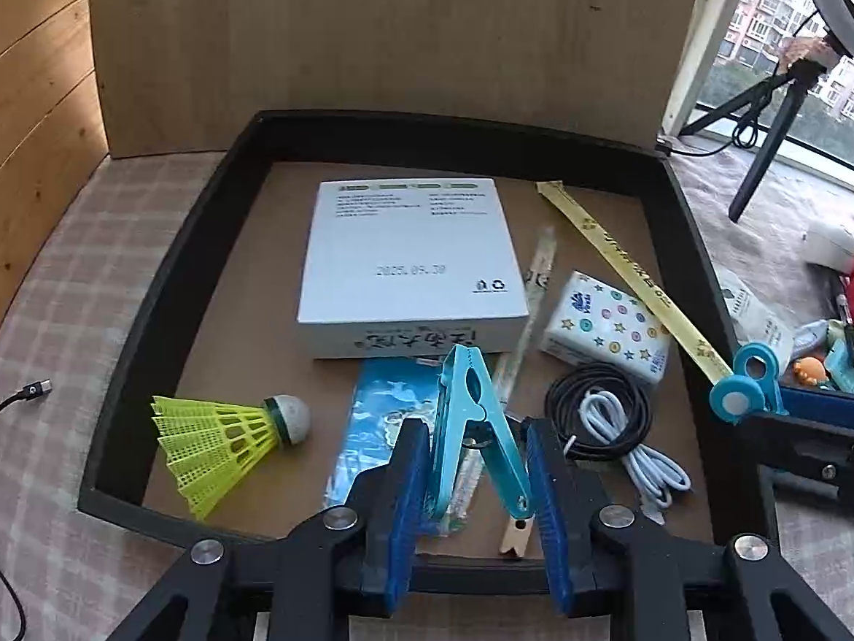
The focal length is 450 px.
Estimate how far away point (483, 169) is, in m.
0.36
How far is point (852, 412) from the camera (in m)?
0.12
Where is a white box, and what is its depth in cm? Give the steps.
Pixel: (411, 269)
Edge pixels: (304, 269), (516, 265)
Span in pixels = sqrt((516 - 304)^2 + (269 - 265)^2) = 212 px
Physical span: about 11.9 cm
Distance = focal length * physical span / span in pixels = 450 * 11.9 / 212 = 25.3 cm
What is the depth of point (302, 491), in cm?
20.2
